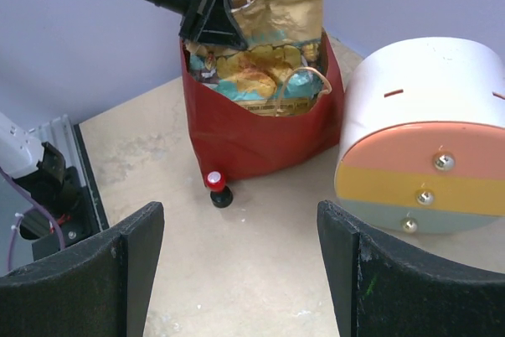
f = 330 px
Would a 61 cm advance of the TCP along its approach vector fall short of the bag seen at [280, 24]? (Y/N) N
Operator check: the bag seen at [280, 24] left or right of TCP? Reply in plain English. The lateral correction needed for the bag seen at [280, 24] is to the right.
